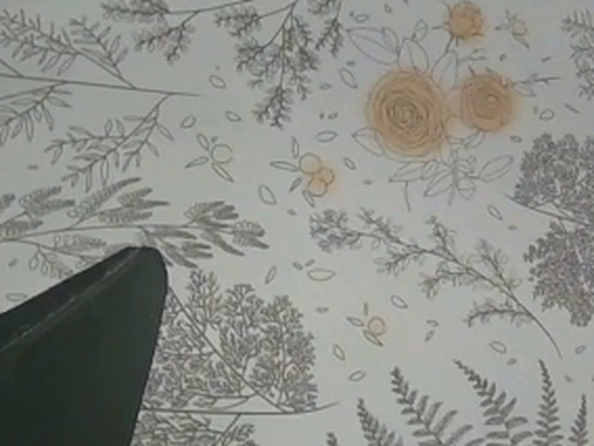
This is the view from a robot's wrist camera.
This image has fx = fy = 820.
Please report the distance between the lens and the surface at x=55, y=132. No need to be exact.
about 31 cm
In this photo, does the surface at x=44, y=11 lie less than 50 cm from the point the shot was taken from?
yep
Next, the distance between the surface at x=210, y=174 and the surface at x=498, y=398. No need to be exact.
about 16 cm
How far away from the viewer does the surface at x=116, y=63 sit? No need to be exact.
about 32 cm
